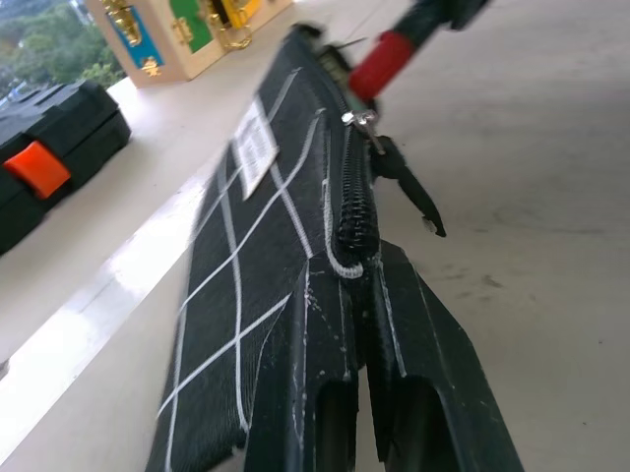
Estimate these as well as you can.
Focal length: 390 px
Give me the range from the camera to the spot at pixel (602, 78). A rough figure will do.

22cm.

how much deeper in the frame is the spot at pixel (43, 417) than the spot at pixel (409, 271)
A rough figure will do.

9cm.

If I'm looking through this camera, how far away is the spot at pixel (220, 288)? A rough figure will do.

16cm.

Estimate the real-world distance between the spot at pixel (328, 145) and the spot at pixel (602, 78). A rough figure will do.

20cm.

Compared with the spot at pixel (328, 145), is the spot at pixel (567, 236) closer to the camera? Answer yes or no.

No.

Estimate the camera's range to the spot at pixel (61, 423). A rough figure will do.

16cm.

